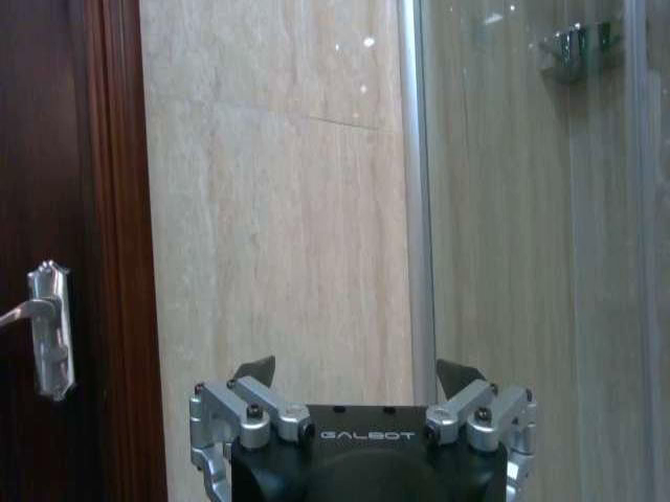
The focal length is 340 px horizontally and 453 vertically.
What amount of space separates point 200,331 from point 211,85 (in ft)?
0.920

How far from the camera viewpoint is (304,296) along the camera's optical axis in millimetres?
597

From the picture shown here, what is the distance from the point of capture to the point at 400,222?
72.9 cm

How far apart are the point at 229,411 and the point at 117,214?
15.89 inches

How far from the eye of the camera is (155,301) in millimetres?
453

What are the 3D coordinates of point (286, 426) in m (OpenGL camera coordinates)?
(-0.019, -0.044, -0.118)

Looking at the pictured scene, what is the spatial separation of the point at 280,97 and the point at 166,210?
234 millimetres

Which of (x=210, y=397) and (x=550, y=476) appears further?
(x=550, y=476)

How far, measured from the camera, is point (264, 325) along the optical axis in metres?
0.556

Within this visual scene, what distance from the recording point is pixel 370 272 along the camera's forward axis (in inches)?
26.73

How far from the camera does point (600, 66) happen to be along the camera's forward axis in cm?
48.1

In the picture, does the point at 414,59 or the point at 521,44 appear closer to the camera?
the point at 521,44

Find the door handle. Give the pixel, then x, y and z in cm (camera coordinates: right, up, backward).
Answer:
[46,328], at (-40.4, -7.4, -46.5)

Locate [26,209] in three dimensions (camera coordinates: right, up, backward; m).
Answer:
(-0.435, 0.049, -0.469)

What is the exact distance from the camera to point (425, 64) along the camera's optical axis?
2.410 feet

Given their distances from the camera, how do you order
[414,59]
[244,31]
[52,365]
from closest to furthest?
[52,365]
[244,31]
[414,59]

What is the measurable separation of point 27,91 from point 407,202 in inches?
25.41

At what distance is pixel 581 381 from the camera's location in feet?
1.661
